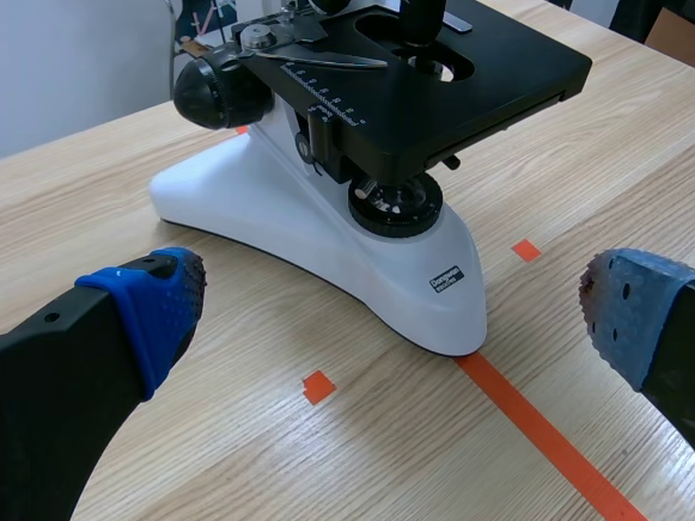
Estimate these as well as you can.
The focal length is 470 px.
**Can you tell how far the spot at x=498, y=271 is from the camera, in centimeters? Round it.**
39 centimeters

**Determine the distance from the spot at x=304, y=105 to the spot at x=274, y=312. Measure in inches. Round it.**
7 inches

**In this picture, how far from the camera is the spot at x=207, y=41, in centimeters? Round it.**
120 centimeters

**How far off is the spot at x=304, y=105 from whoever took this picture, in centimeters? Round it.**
23 centimeters

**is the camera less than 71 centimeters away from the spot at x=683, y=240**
yes

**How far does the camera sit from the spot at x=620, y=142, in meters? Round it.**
0.50 meters

